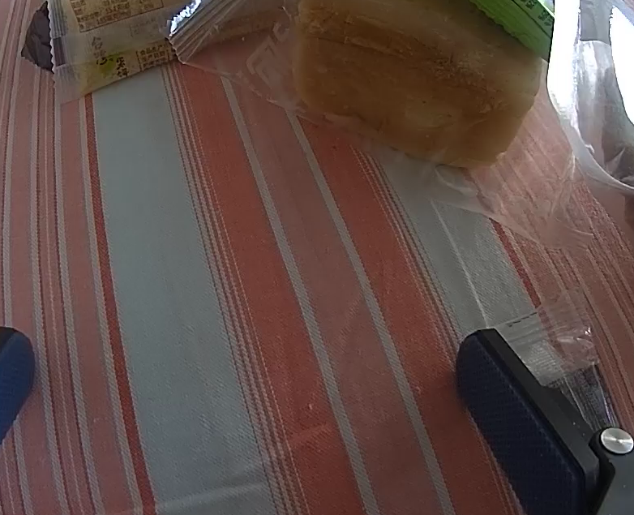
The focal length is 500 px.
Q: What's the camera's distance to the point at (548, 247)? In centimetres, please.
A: It's roughly 14.3 centimetres from the lens.
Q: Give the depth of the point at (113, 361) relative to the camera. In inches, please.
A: The point at (113, 361) sits about 4.4 inches away.
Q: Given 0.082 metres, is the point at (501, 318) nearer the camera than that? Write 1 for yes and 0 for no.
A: 0
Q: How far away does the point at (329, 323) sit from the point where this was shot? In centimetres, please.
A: The depth is 12.4 centimetres.
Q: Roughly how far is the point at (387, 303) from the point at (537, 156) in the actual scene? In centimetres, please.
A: approx 8.1 centimetres
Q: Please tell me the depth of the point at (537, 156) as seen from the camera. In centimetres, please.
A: Depth: 16.1 centimetres.
